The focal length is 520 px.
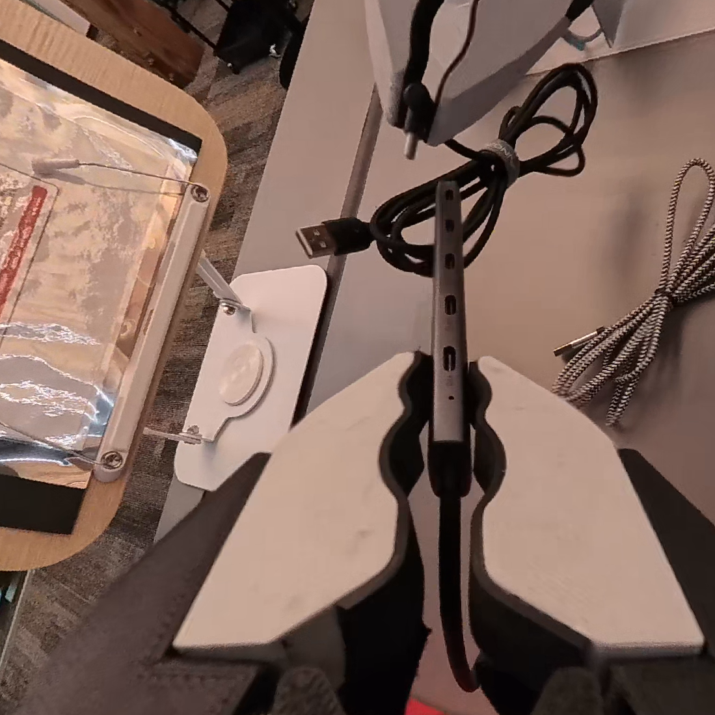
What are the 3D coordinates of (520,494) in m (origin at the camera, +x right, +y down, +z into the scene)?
(0.027, 0.023, 0.080)

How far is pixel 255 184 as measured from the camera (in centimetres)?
223.3

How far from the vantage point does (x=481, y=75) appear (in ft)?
0.527

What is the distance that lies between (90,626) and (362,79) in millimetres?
603

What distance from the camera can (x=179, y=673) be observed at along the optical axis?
6.3 cm

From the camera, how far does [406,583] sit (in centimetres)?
7.1

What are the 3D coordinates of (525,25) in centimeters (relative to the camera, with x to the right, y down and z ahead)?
(5.0, -9.4, 15.1)

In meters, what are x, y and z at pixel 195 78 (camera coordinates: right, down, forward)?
(-0.749, -1.392, 2.985)

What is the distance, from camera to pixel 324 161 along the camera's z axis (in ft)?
1.898

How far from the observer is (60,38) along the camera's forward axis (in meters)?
0.401

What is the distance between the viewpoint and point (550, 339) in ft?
1.075

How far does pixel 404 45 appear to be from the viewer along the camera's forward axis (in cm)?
16.5

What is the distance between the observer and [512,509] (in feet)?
0.254
